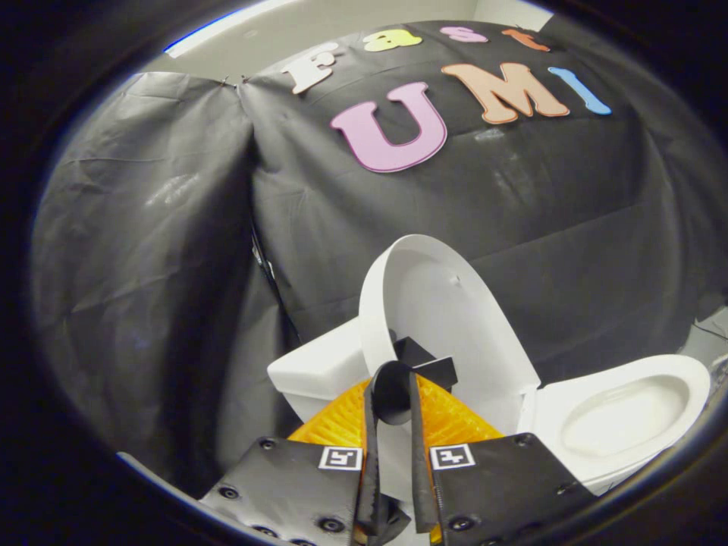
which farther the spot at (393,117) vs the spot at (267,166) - the spot at (267,166)
